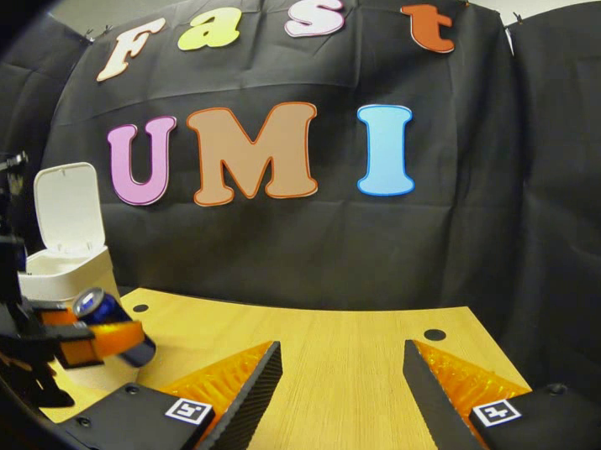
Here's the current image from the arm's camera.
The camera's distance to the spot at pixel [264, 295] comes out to 78 cm.
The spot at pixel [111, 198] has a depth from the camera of 77 cm.
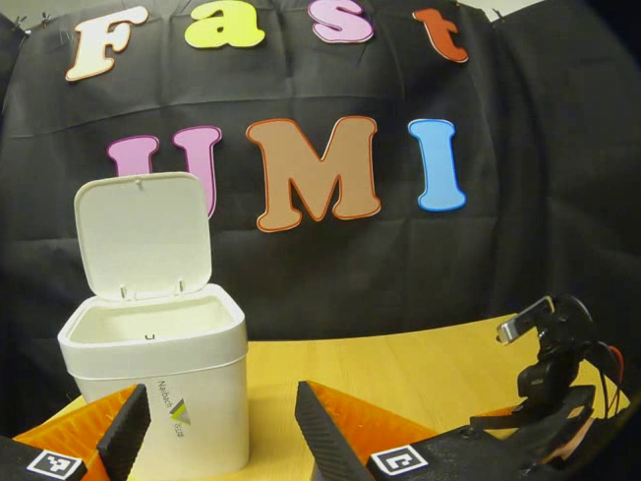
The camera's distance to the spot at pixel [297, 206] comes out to 77 cm.
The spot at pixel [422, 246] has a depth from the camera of 84 cm.
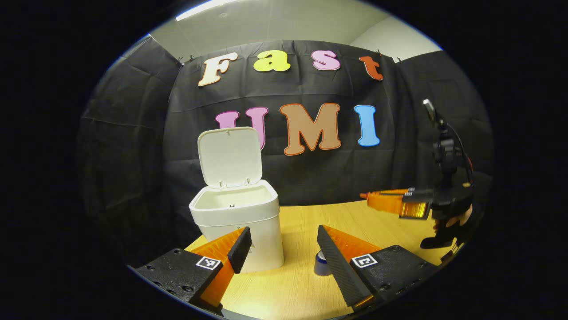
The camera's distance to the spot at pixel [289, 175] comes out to 79 cm.
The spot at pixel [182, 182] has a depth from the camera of 74 cm.
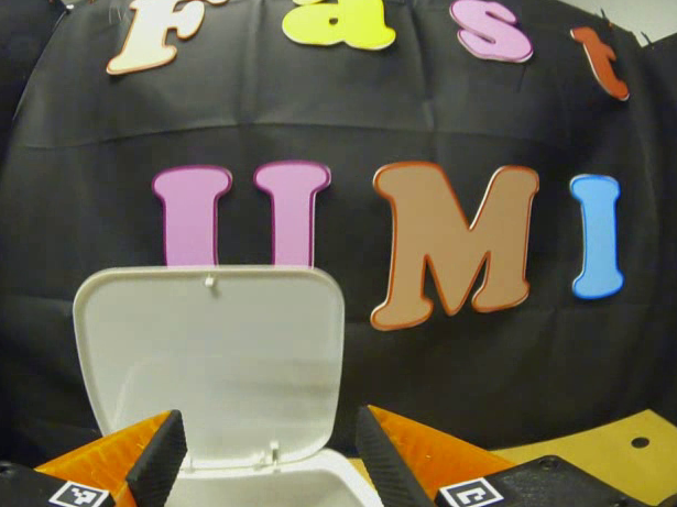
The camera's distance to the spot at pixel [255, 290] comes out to 22 cm.
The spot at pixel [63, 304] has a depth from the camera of 52 cm.
